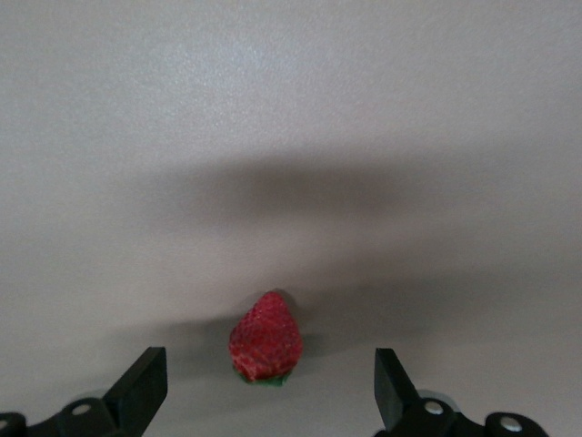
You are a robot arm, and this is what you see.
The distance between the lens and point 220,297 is 0.166 meters.
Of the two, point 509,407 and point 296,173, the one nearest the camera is point 296,173.
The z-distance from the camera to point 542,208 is 0.159 meters.
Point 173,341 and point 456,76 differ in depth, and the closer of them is point 456,76.
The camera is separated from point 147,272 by 0.163 meters.
